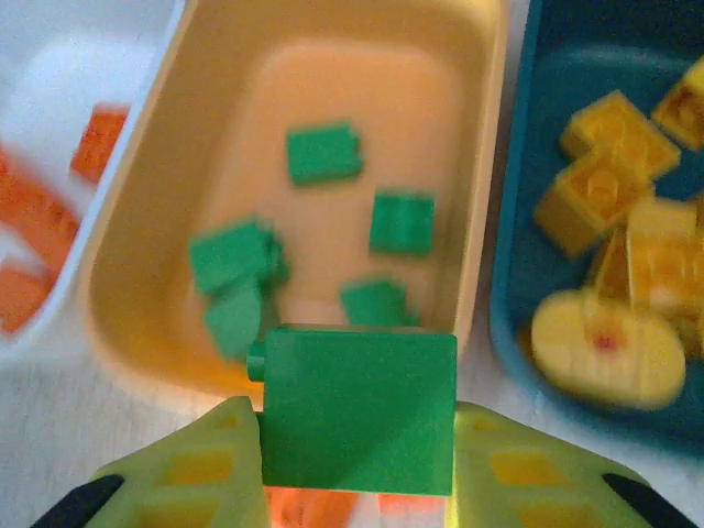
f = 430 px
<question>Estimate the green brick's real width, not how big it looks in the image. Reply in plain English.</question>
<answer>3.7 centimetres, roughly.</answer>
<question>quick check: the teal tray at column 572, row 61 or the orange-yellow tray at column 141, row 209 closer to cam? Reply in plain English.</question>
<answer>I'd say the orange-yellow tray.</answer>
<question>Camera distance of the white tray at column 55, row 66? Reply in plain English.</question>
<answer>The white tray at column 55, row 66 sits about 30.0 centimetres away.</answer>
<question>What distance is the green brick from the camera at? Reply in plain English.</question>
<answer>8.3 centimetres, roughly.</answer>
